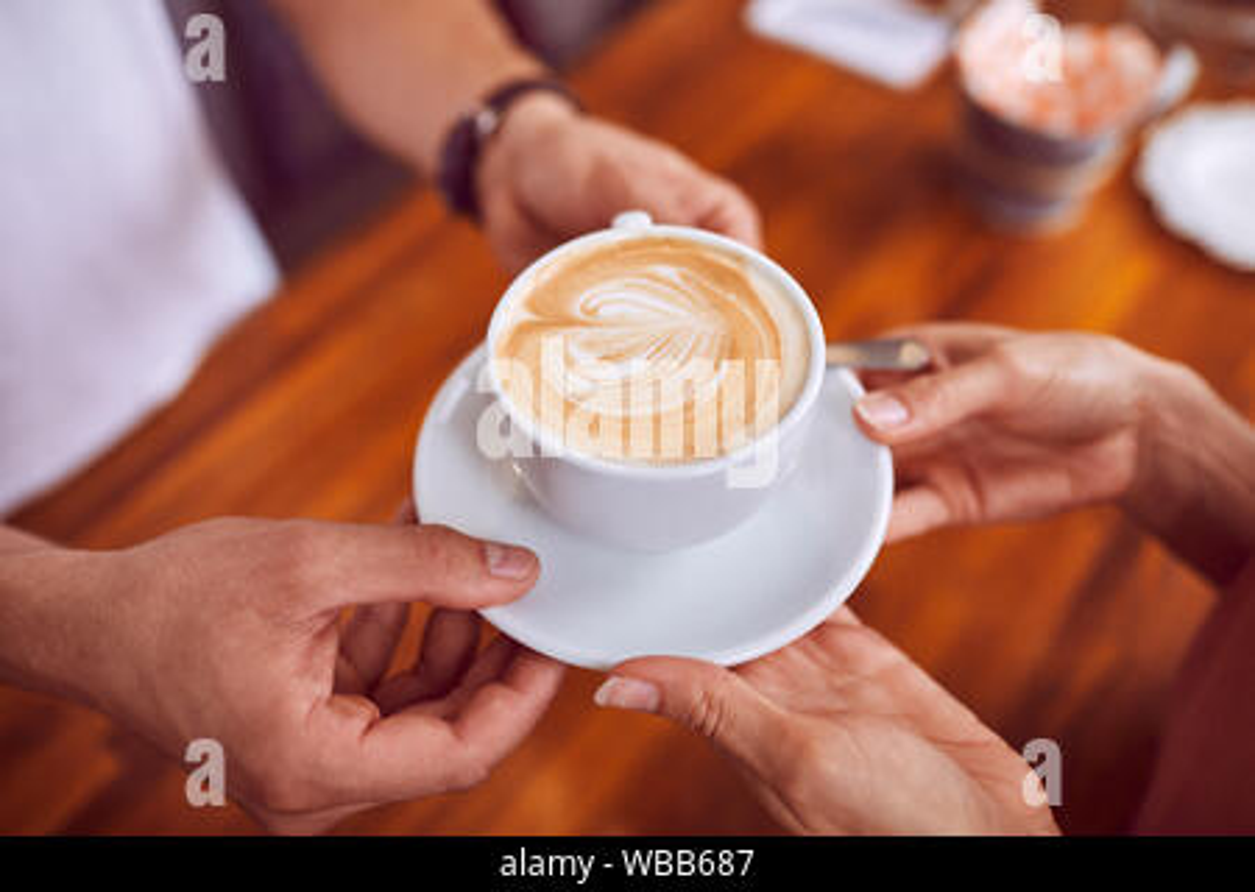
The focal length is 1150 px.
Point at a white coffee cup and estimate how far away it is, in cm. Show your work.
Location: (659, 486)
Endpoints: (578, 531), (790, 277)
Size in pixels = sqrt((790 - 578)^2 + (531 - 277)^2) = 331 px
Physical size ≈ 9.5 cm
Depth = focal length * physical size / size in pixels = 1150 * 9.5 / 331 = 33.0 cm
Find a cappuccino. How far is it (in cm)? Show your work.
Location: (651, 349)
Endpoints: (492, 347), (807, 352)
Size in pixels = sqrt((807 - 492)^2 + (352 - 347)^2) = 315 px
Physical size ≈ 9.8 cm
Depth = focal length * physical size / size in pixels = 1150 * 9.8 / 315 = 35.8 cm
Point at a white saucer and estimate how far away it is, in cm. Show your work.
Location: (687, 583)
Endpoints: (419, 511), (871, 556)
Size in pixels = sqrt((871 - 419)^2 + (556 - 511)^2) = 454 px
Physical size ≈ 13.9 cm
Depth = focal length * physical size / size in pixels = 1150 * 13.9 / 454 = 35.2 cm
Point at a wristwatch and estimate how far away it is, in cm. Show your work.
Location: (478, 137)
Endpoints: (442, 193), (534, 79)
Size in pixels = sqrt((534 - 442)^2 + (193 - 79)^2) = 146 px
Physical size ≈ 6.5 cm
Depth = focal length * physical size / size in pixels = 1150 * 6.5 / 146 = 51.2 cm
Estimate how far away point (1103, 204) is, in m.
0.54
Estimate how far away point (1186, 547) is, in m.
0.42
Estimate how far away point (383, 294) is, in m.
0.51
